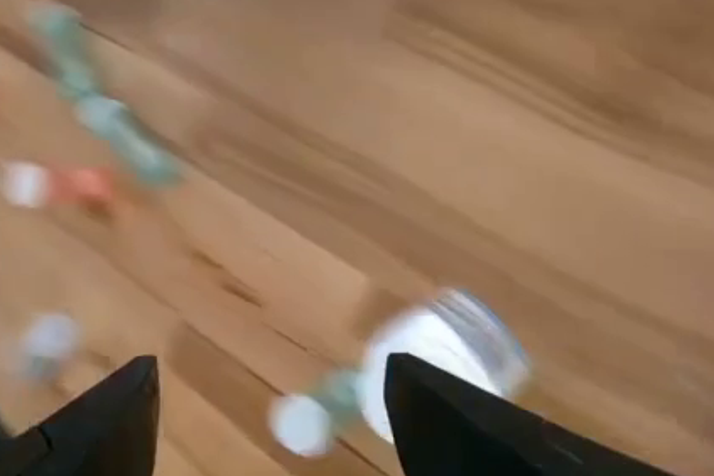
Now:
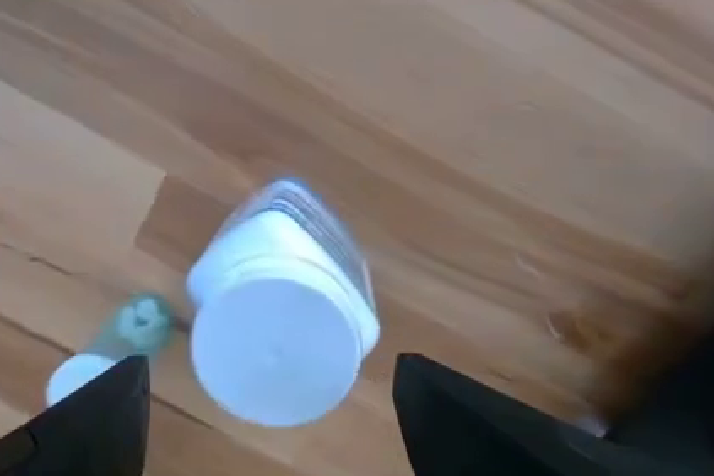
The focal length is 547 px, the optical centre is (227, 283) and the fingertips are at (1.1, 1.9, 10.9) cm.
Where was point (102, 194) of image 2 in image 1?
[328, 294]
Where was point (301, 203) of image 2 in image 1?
[459, 308]
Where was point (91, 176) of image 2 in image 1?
[323, 281]
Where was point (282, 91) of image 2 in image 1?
[461, 229]
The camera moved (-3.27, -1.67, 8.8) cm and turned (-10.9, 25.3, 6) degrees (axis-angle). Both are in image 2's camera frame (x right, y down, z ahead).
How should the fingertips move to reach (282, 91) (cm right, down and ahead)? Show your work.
Same point in image 1: (461, 229)
Lens distortion: small
With the camera's turn undone = (461, 229) rotated by (10.9, -25.3, -6) degrees = (198, 117)
Shift in x = 198 − 282 = -84 px
Pixels from centre = 198 − 227 = -29 px
Depth = (focal length × move right − pixels from centre × move ahead) / shift = (547 × (-3.27) − (-29) × 8.8) / (-84) = (-1788.69 − (-255.2)) / (-84) = -1533.49 / (-84) = 18.3 cm
Right of the camera = (x − centre x) × depth / focal length = (282 − 227) × 18.3 / 547 = 1.8 cm
Down from the camera = (y − centre y) × depth / focal length = (91 − 283) × 18.3 / 547 = -6.4 cm
Offset = (right, down, depth) − fingertips = (1.8, -6.4, 18.3) − (1.1, 1.9, 10.9) = (0.7, -8.3, 7.4) cm
Between the fingers? no
